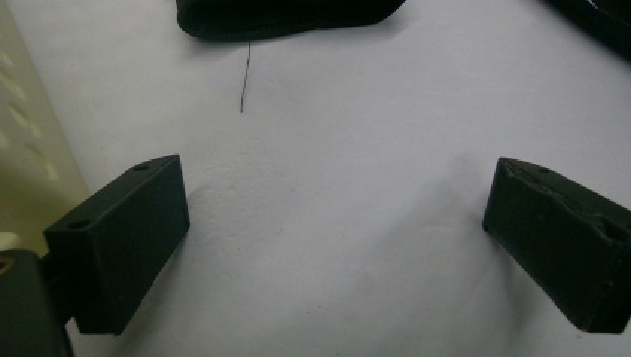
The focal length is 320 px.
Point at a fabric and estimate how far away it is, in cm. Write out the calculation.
Pixel: (218, 20)
Edge pixels: (179, 20), (378, 20)
Apparent size = 378 - 179 = 199 px
Actual size ≈ 8.0 cm
Distance = focal length · actual size / apparent size = 320 · 8.0 / 199 = 12.9 cm
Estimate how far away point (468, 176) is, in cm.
10.6
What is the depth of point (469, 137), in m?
0.112
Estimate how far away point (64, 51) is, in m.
0.125
